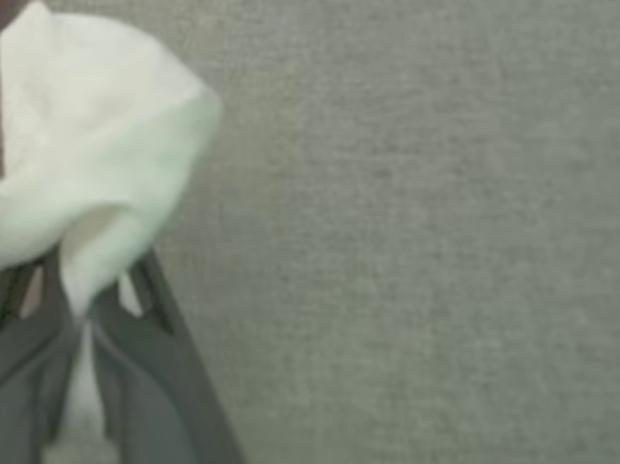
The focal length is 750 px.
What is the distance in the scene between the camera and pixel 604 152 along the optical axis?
0.614 ft

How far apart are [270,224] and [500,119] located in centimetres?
6.0

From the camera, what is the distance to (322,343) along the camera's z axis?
0.158m

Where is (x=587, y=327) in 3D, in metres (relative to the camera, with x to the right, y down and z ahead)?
(0.051, 0.018, 0.166)

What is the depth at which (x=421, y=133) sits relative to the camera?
0.607 feet

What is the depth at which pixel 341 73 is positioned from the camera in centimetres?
19.3

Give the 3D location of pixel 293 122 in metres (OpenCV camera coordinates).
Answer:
(-0.004, -0.026, 0.184)

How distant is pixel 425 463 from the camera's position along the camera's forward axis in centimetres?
15.0

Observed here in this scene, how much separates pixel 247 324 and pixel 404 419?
3.3 cm

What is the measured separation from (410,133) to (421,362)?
5.5 centimetres

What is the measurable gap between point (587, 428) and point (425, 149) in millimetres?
64

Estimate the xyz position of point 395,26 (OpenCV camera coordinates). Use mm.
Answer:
(21, -53, 203)

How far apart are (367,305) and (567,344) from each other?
0.120 feet

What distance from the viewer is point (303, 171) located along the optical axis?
0.177m

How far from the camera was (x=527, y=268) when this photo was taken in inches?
6.72

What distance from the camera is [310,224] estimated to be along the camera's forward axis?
6.70 inches

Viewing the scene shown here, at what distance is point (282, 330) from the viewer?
158 mm
